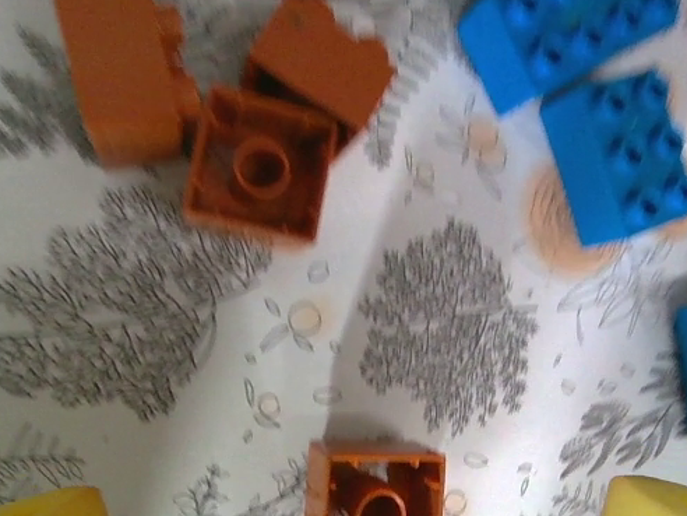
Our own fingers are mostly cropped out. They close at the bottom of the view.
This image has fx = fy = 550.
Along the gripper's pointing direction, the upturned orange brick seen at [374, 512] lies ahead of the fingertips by 3.6 cm.
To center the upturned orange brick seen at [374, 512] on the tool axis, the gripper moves 0.6 cm right and 3.8 cm down.
